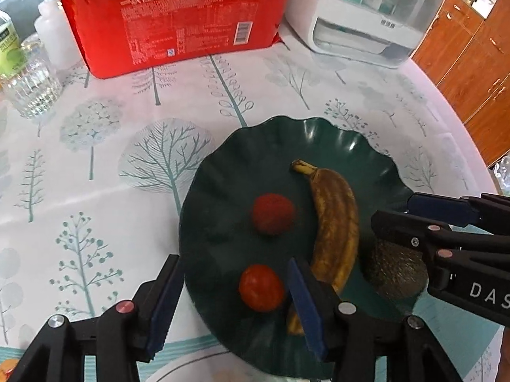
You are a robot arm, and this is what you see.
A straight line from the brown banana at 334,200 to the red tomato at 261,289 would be 9.1 cm long.
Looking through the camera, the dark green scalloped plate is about 18.9 cm away.
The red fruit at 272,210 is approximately 3.4 cm in width.
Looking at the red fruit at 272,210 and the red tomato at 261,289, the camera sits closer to the red tomato.
